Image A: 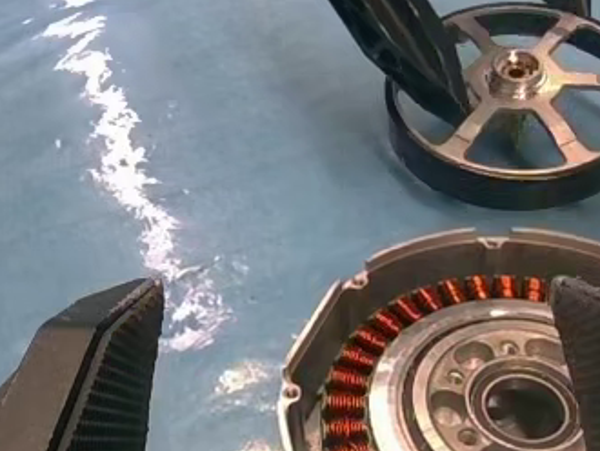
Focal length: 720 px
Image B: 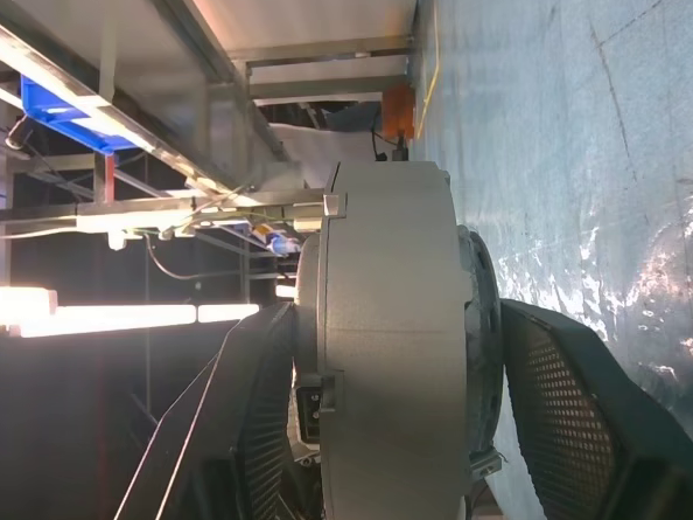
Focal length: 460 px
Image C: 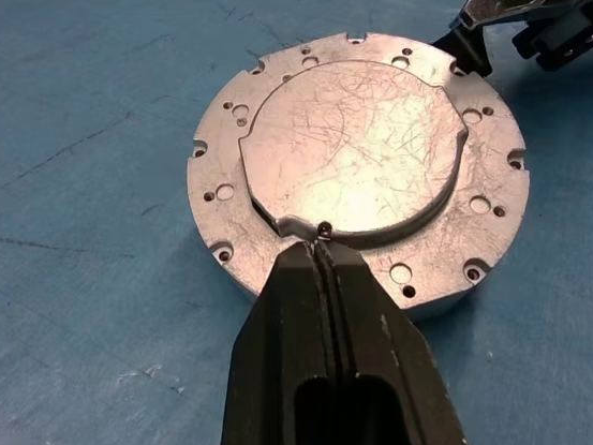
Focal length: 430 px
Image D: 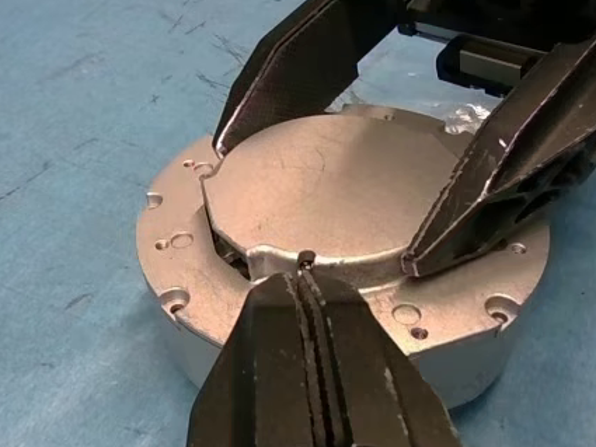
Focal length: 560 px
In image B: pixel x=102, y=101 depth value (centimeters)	54
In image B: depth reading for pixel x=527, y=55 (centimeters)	26
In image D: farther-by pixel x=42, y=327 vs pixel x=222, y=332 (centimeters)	4
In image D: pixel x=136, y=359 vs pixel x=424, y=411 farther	pixel x=136, y=359
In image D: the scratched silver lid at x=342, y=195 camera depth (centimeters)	12
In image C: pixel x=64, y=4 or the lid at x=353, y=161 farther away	pixel x=64, y=4
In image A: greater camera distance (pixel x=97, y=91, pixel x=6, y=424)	pixel x=97, y=91
